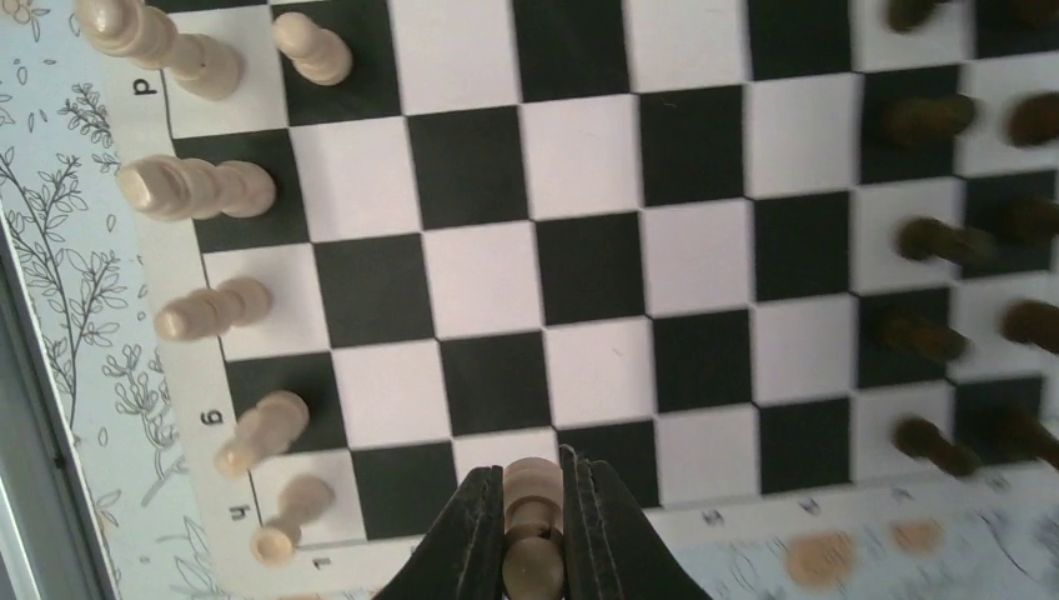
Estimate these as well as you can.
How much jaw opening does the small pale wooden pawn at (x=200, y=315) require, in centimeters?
1.4 centimetres

